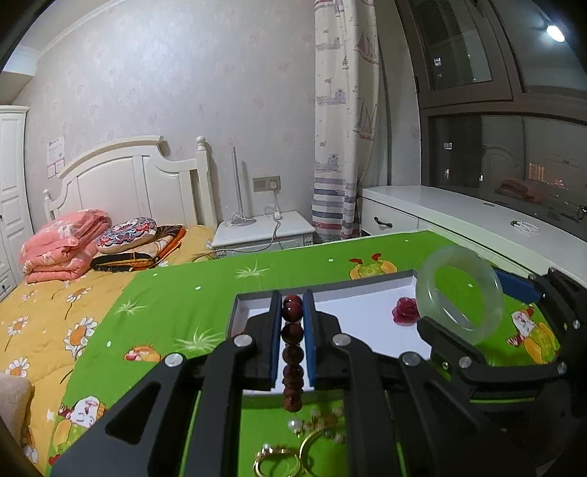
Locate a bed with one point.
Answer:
(55, 294)

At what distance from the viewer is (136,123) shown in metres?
1.077

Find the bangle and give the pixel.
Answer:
(424, 294)

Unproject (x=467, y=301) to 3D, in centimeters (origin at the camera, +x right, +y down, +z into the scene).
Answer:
(28.5, 9.8, 27.8)

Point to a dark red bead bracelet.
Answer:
[292,334]

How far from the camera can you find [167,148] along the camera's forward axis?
119.3 centimetres

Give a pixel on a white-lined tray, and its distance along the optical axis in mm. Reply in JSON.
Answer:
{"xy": [367, 305], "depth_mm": 315}

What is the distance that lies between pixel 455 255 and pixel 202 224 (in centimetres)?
143.4

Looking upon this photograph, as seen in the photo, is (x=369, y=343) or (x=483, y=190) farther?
(x=483, y=190)

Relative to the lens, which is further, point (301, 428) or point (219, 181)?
point (219, 181)

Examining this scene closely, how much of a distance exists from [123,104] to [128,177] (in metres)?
0.547

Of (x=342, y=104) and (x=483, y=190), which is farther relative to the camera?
(x=342, y=104)

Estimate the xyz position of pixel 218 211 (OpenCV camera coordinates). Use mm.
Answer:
(-476, -196, 1403)

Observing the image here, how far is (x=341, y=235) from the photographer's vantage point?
1168 mm

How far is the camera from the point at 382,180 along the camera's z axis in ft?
3.362

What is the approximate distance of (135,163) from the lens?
113.7 cm

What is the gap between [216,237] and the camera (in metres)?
1.148

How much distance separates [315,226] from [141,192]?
113.5 centimetres

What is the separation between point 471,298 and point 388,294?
0.507 ft

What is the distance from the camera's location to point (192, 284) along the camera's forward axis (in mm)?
411

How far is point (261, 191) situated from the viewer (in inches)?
55.91
